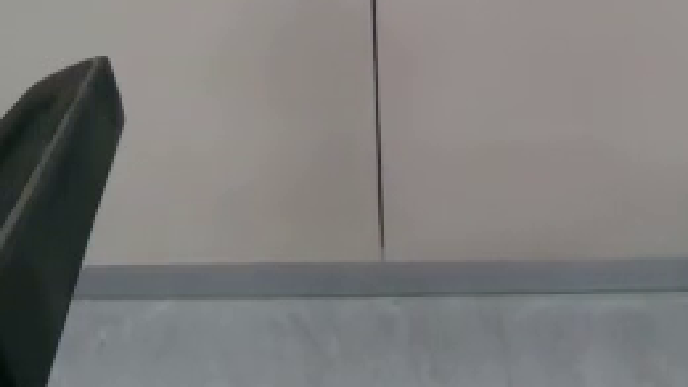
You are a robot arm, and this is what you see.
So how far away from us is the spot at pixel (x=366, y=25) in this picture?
around 684 millimeters

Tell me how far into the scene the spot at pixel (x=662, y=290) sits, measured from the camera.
around 960 millimeters

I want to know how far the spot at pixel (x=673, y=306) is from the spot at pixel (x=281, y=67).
around 526 millimeters

